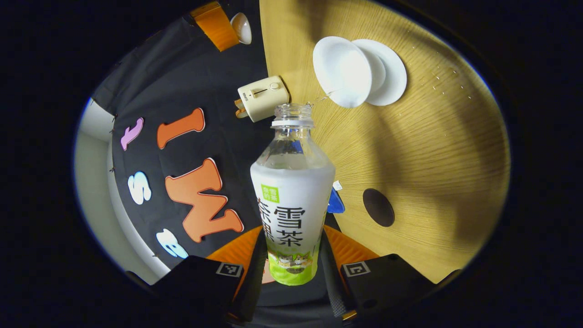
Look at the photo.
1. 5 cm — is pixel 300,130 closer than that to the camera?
No.
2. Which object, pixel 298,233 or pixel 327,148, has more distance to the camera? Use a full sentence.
Of the two, pixel 298,233 and pixel 327,148, the farther is pixel 327,148.
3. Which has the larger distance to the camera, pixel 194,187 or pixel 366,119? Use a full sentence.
When pixel 194,187 and pixel 366,119 are compared by camera distance, the farther is pixel 194,187.
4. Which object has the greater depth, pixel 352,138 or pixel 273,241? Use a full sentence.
Comparing how far pixel 352,138 and pixel 273,241 are from the camera, the farther is pixel 352,138.
